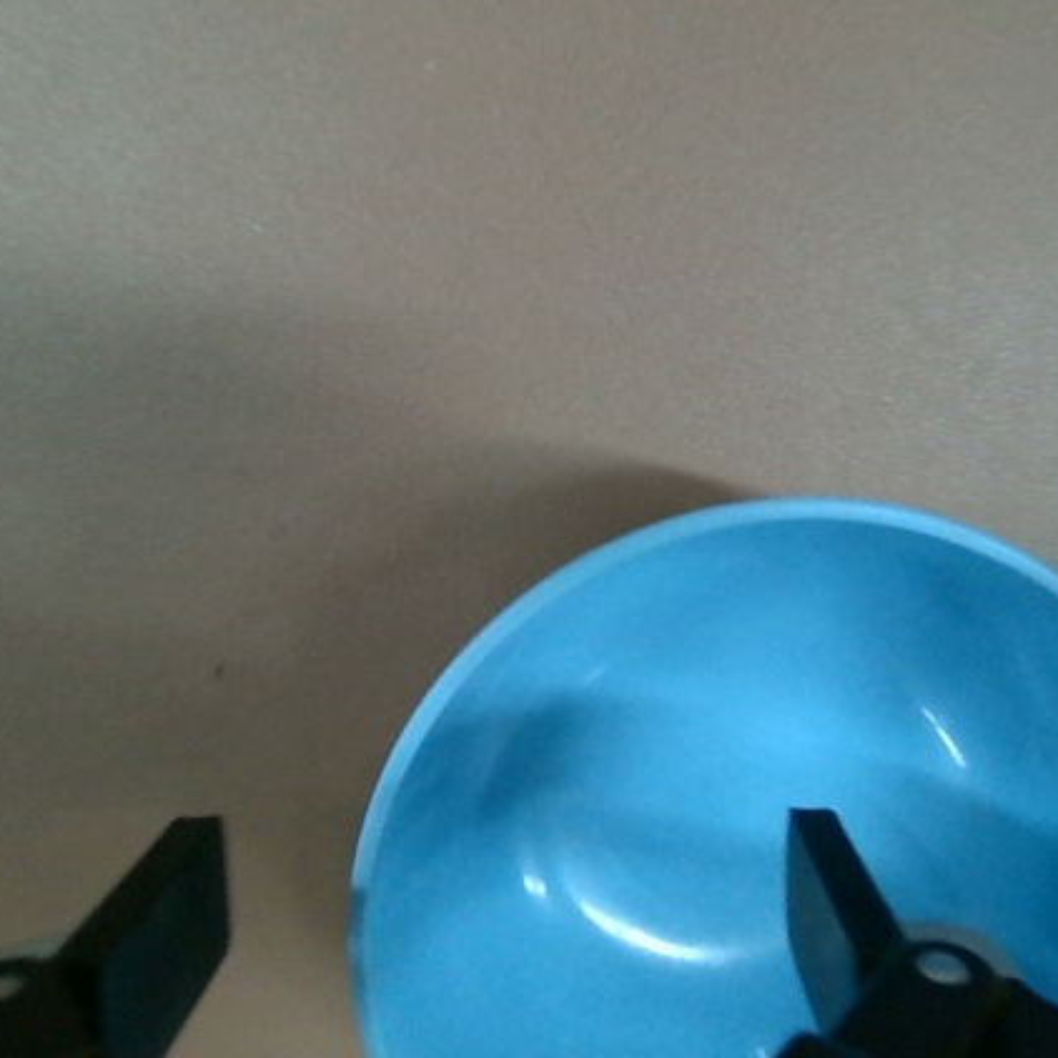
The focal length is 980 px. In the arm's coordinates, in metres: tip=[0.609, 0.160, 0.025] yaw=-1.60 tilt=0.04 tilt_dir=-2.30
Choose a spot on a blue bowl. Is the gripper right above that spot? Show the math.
Blue bowl: pixel (572, 868)
Where the gripper would land: (514, 780)
Offset right in the picture ≈ 0.011 m
Offset up in the picture ≈ -0.019 m
Picture right, in the arm's axes = (cos(yaw), sin(yaw)) = (cos(-1.60), sin(-1.60)) = (-0.029, -1.000)
Picture up, in the arm's axes = (-sin(yaw), cos(yaw)) = (1.000, -0.029)
Move = offset right × picture right + offset up × picture up = 0.011 × (-0.029, -1.000) + (-0.019) × (1.000, -0.029) = (-0.019, -0.010) m
Target = tip + move = (0.609, 0.160) + (-0.019, -0.010) = (0.590, 0.150) m
Length of the move = √((-0.019)² + (-0.010)²) = 0.021 m
Lined up (within 0.02 m)? 0.021 ≥ 0.02, so no
